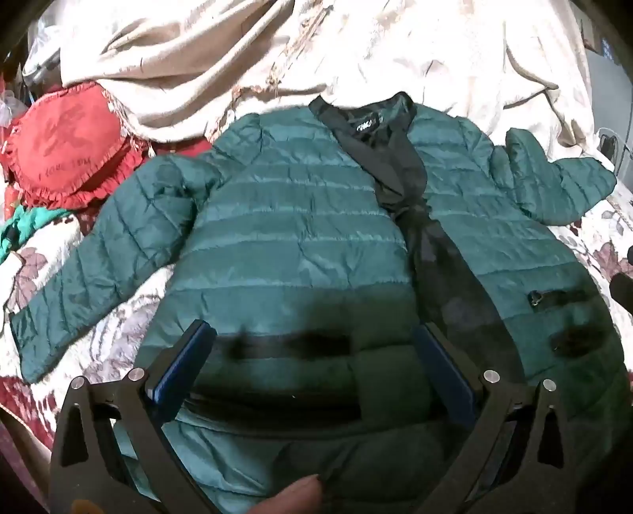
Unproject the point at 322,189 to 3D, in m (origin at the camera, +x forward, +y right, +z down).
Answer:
(0.270, 0.010, -0.080)

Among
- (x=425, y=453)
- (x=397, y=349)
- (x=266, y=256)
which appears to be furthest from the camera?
(x=266, y=256)

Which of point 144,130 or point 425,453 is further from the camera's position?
point 144,130

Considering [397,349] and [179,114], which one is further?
[179,114]

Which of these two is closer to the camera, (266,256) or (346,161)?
(266,256)

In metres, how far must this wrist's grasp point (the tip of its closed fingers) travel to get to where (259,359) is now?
0.043

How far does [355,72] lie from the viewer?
1.155 ft

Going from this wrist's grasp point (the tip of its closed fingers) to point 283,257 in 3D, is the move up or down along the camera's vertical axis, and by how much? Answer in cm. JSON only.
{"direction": "up", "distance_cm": 3.7}

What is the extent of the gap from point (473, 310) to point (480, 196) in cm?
20.8

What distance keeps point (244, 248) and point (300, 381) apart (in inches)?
4.77

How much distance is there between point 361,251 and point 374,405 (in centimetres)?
12.1

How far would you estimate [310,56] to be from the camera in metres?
0.341

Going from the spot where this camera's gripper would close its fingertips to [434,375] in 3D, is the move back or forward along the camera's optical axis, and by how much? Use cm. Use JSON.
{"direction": "back", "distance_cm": 4.4}

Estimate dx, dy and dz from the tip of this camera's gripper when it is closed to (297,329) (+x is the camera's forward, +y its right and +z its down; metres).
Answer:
(0.022, -0.010, 0.010)

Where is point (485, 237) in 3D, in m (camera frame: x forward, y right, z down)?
(0.194, 0.167, -0.021)

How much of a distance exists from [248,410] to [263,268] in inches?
4.18

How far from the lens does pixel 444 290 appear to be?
160 millimetres

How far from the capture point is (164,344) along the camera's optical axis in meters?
0.143

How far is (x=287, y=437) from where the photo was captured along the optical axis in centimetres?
10.2

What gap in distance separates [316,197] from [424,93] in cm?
33.5

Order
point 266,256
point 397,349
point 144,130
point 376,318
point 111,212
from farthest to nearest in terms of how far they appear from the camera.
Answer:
point 144,130, point 111,212, point 266,256, point 376,318, point 397,349

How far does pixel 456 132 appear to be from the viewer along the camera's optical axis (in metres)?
0.311

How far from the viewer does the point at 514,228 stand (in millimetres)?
210

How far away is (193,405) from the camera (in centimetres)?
11.5

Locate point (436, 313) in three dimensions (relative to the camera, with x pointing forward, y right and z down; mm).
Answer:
(151, 85, 37)

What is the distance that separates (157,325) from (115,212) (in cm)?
18.7

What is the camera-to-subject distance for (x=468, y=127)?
310mm
